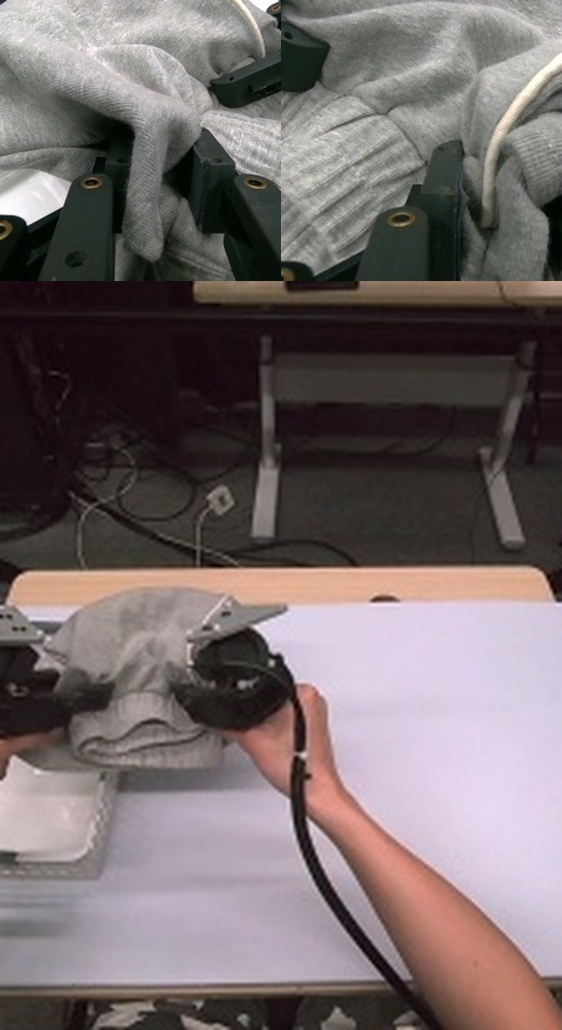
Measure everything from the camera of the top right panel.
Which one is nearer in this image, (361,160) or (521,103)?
(521,103)

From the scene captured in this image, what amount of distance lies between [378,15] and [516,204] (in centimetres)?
6.5

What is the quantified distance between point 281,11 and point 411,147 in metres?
0.057

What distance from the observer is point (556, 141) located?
6.6 centimetres

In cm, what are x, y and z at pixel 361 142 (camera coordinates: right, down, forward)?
(-1.7, 0.1, 9.9)

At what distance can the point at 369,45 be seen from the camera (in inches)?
3.93

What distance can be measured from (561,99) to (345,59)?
6.3 centimetres

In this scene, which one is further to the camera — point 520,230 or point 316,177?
point 316,177

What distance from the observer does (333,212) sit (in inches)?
3.82

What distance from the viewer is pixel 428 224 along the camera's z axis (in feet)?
0.217

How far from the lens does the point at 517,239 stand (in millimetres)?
68

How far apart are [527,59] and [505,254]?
0.154ft

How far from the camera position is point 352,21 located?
9.7 cm

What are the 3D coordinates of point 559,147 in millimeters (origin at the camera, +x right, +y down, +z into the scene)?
(29, 1, 65)

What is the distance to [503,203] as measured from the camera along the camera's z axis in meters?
0.071

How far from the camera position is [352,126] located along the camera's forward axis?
0.101 meters

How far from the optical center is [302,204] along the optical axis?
9.6cm

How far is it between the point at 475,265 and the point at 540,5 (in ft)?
0.255

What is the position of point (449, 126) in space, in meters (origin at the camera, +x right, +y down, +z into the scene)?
(0.008, -0.004, 0.095)

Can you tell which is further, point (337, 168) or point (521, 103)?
point (337, 168)
